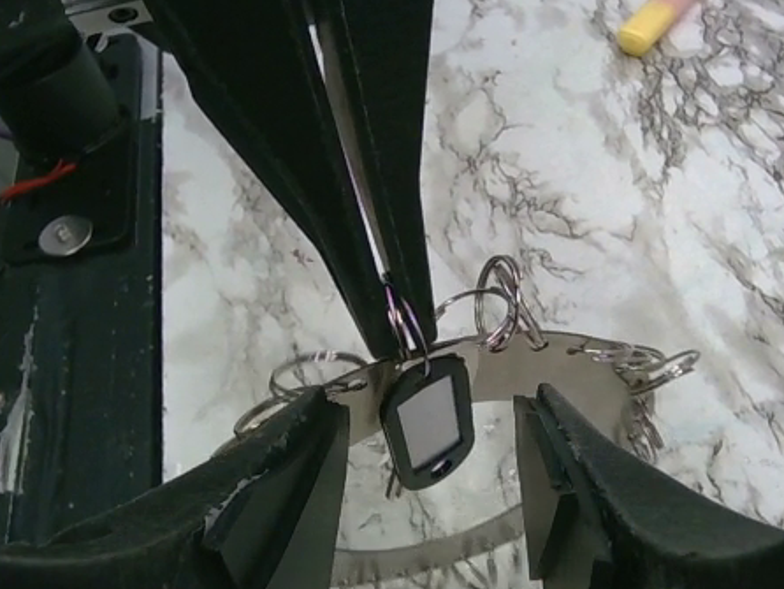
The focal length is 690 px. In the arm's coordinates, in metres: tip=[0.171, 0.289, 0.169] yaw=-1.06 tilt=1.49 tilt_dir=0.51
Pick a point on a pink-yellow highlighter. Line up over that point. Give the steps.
Pink-yellow highlighter: pixel (653, 20)
Where the gripper would land: (433, 421)
Offset right in the image ≈ 0.132 m
Offset up in the image ≈ 0.339 m
Image right, in the arm's axes = (cos(yaw), sin(yaw)) = (cos(-1.06), sin(-1.06)) = (0.489, -0.872)
Image up, in the arm's axes = (-sin(yaw), cos(yaw)) = (0.872, 0.489)
Move = offset right · image right + offset up · image up = 0.132 · (0.489, -0.872) + 0.339 · (0.872, 0.489) = (0.360, 0.051) m
Target = tip + move = (0.171, 0.289) + (0.360, 0.051) = (0.531, 0.340) m
Length of the move = √(0.360² + 0.051²) = 0.364 m
Lined up before moving (within 0.02 m)? 0.364 ≥ 0.02, so no
